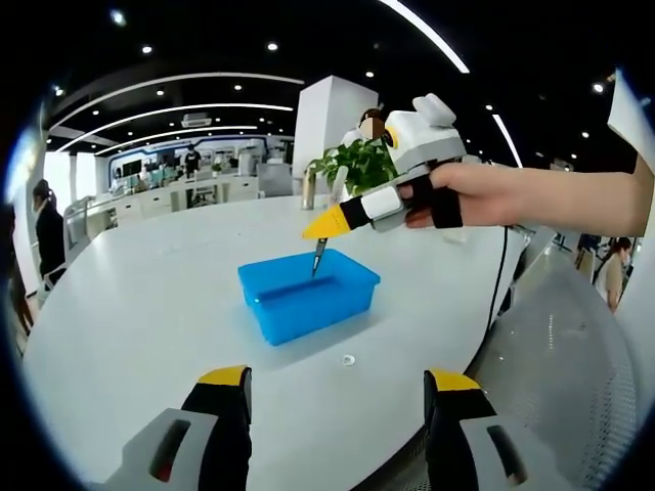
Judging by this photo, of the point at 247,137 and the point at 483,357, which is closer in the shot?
the point at 483,357

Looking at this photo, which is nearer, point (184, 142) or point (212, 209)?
point (212, 209)

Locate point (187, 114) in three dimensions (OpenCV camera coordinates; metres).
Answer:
(-3.399, -3.378, 2.979)

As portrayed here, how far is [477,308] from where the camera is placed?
1.089 ft

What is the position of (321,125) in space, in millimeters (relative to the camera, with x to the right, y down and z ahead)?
(-263, -1964, 2552)

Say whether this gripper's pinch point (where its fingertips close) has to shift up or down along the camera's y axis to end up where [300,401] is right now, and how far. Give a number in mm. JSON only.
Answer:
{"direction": "down", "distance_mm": 69}

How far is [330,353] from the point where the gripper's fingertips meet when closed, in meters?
0.125

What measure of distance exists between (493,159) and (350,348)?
224.30 inches

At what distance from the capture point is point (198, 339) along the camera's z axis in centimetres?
21.7

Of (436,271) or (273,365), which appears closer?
(273,365)

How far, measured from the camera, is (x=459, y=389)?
0.260 ft

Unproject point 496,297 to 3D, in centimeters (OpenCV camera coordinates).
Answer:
(33.0, 6.6, 36.7)

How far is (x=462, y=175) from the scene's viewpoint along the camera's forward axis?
158mm

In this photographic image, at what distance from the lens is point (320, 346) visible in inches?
9.51

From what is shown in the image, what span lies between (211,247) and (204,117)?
16.865 feet

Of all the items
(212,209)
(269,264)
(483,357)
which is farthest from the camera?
(212,209)

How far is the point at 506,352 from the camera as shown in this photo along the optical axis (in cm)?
22.8

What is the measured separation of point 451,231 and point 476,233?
1.100 ft

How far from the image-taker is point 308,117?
8.875 feet

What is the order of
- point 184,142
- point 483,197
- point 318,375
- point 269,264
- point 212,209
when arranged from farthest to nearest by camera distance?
point 184,142 > point 212,209 > point 269,264 > point 318,375 > point 483,197

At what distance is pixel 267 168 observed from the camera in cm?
242.9

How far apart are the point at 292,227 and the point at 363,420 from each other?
1.894 ft

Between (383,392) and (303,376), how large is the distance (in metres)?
0.083

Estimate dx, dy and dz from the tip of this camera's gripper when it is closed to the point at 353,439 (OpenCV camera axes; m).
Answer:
(0.007, 0.090, 0.025)

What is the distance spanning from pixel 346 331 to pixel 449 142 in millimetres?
246

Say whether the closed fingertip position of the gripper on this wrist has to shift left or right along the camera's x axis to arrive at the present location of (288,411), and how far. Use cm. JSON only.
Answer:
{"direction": "left", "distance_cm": 5.1}

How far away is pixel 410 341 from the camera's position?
0.850ft
